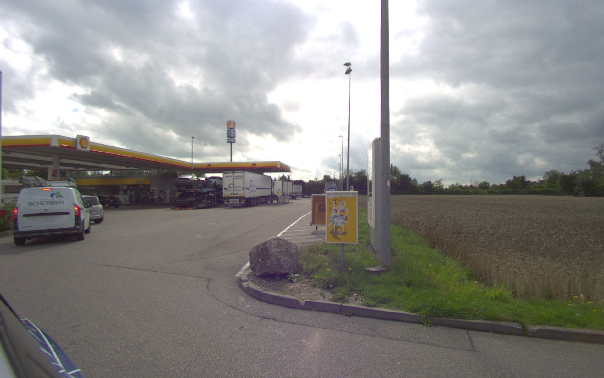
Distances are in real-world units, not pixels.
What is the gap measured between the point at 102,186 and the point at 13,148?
2377 centimetres

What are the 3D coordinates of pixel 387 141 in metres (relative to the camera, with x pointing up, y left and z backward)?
(0.99, -1.97, -6.89)

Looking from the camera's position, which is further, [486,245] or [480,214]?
[480,214]

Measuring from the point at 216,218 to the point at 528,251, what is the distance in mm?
16499

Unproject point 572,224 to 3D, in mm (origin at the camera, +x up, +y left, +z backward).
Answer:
(-989, -7695, -8792)

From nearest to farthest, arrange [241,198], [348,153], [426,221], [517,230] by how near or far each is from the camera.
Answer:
[517,230], [426,221], [348,153], [241,198]

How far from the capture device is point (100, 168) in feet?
134

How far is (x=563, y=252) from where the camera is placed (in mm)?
6428

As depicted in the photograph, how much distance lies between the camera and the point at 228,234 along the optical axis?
12.0 meters

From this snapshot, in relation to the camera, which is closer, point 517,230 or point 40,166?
point 517,230

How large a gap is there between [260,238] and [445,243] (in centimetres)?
578

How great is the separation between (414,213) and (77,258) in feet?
39.4

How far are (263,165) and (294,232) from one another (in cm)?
3128

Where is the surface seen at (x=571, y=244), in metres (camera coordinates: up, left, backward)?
(-1.20, -5.97, -6.84)

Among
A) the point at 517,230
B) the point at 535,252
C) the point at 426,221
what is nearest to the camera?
the point at 535,252

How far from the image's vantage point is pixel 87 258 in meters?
7.64

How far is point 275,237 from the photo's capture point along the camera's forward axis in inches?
430

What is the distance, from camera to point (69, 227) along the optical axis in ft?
33.1

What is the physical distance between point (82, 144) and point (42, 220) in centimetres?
1840

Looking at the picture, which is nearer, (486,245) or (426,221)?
(486,245)

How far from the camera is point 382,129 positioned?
18.8 ft

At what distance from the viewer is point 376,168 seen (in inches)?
271

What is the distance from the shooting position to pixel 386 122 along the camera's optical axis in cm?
570
